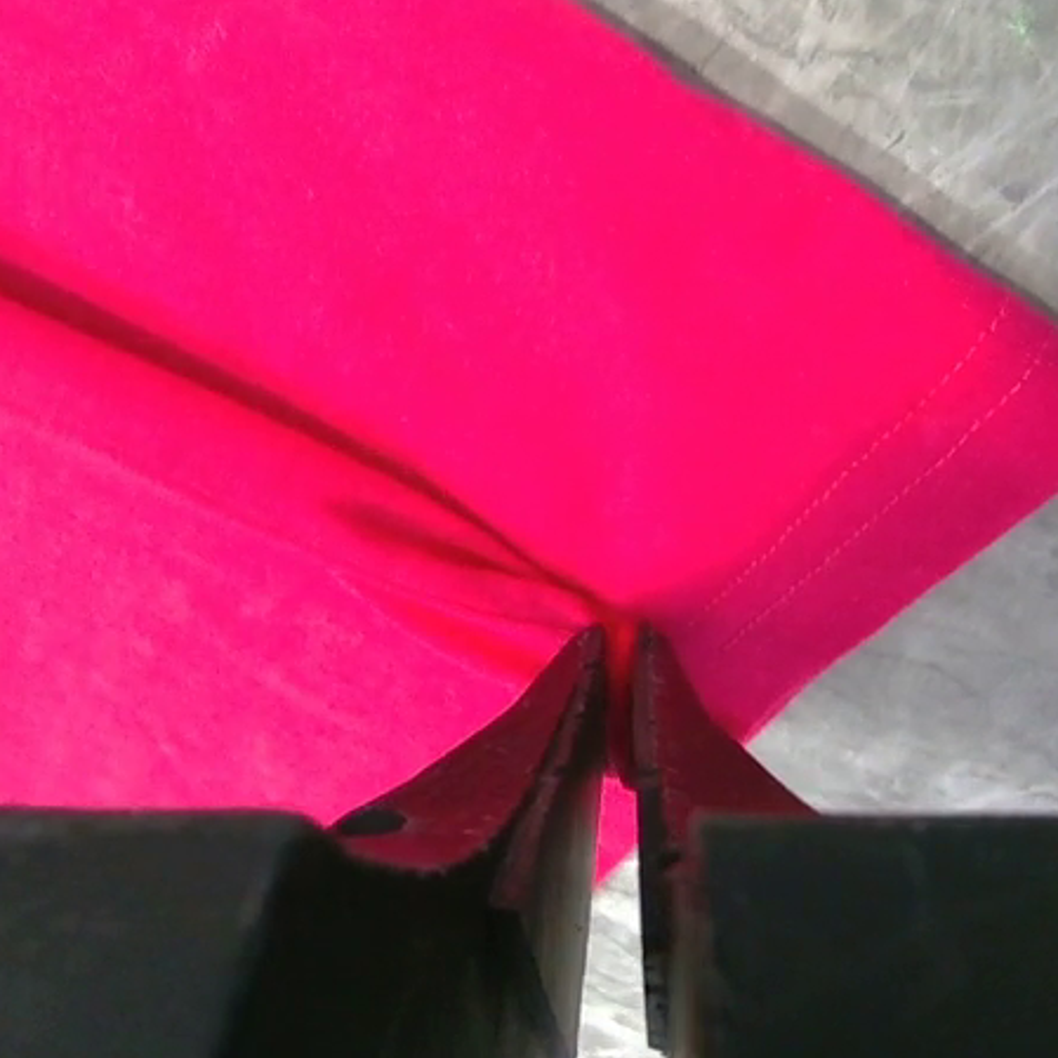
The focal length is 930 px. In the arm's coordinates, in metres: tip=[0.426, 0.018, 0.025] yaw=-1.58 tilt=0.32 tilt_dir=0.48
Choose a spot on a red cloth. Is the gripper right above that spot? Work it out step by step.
Red cloth: pixel (359, 335)
Spot straight below the gripper: (620, 648)
Gap right in the image ~ -0.038 m
Gap up in the image ~ 0.049 m
Image right, in the arm's axes = (cos(yaw), sin(yaw)) = (cos(-1.58), sin(-1.58)) = (-0.009, -1.000)
Image up, in the arm's axes = (-sin(yaw), cos(yaw)) = (1.000, -0.009)
Move = gap right * image right + gap up * image up = -0.038 * (-0.009, -1.000) + 0.049 * (1.000, -0.009) = (0.049, 0.038) m
Target = tip + move = (0.426, 0.018) + (0.049, 0.038) = (0.475, 0.056) m
Length of the move = sqrt(0.049**2 + 0.038**2) = 0.062 m
Lined up (within 0.02 m)? 0.062 >= 0.02, so no
